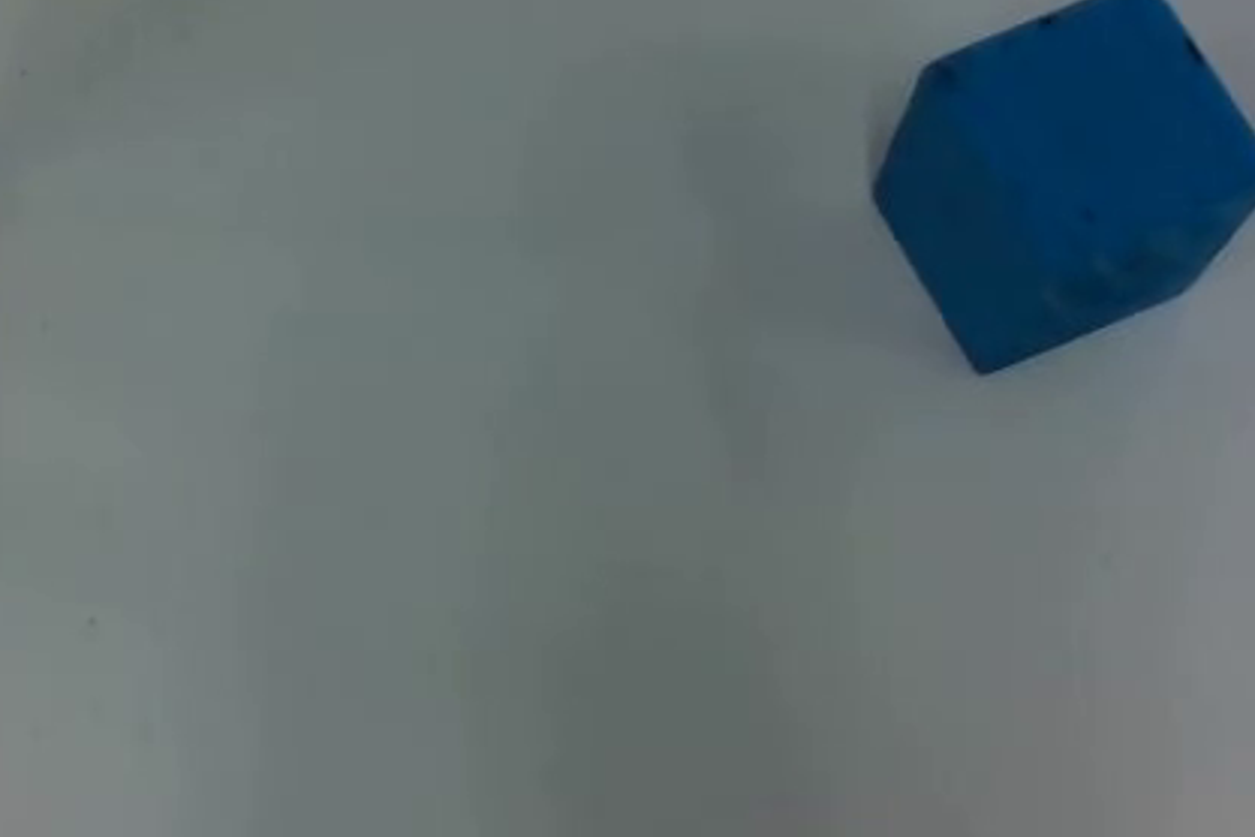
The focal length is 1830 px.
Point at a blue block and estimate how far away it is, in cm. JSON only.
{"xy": [1063, 170], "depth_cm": 35.1}
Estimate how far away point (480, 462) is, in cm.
39.3
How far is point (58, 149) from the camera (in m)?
0.425
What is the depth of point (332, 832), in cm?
37.0
